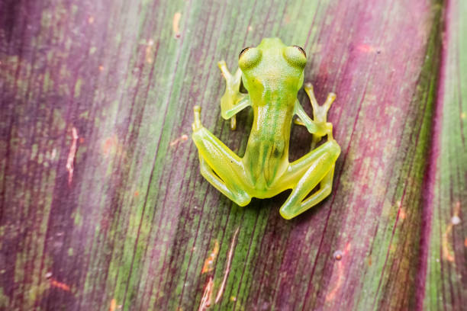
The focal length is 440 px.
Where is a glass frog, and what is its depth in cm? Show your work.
Location: (269, 133)
Endpoints: (263, 40), (283, 216)
Span in the image = sqrt((283 - 263)**2 + (216 - 40)**2) = 177 px
Physical span ~ 2.6 cm
Distance = focal length * physical span / span in the image = 440 * 2.6 / 177 = 6.5 cm
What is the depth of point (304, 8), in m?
0.064
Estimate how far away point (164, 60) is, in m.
0.063
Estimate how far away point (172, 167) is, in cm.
6.4
